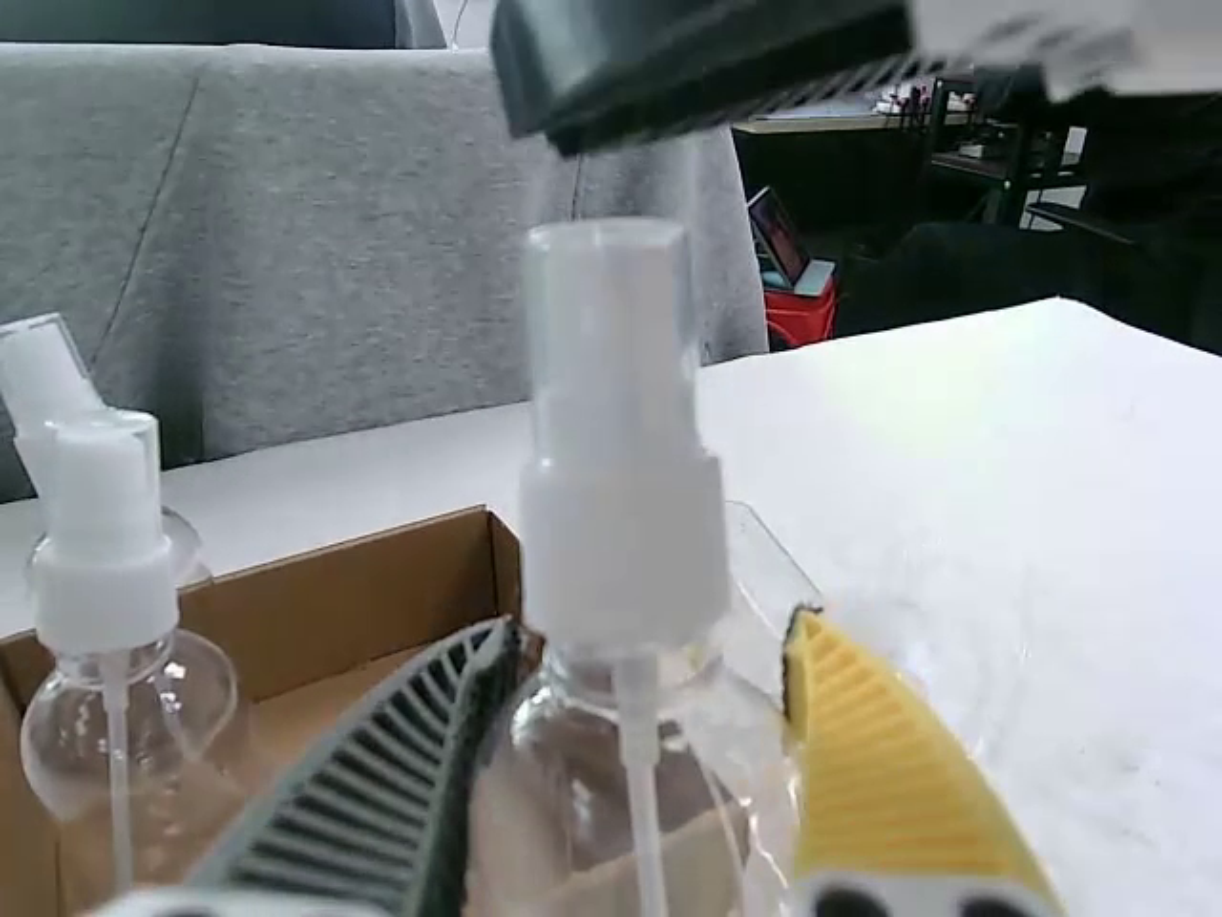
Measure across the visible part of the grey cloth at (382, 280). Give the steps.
Real size ~ 18.3 cm
Endpoints: (382, 52), (382, 423)
Apparent size = 423 - 52 = 371 px
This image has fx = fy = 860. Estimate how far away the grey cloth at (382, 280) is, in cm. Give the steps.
Distance from the camera = focal length * real size / apparent size = 860 * 18.3 / 371 = 42.4 cm
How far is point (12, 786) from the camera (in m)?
0.24
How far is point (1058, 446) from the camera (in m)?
0.46
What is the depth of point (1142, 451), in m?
0.45
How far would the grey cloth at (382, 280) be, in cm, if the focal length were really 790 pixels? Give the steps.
Distance from the camera = focal length * real size / apparent size = 790 * 18.3 / 371 = 39.0 cm
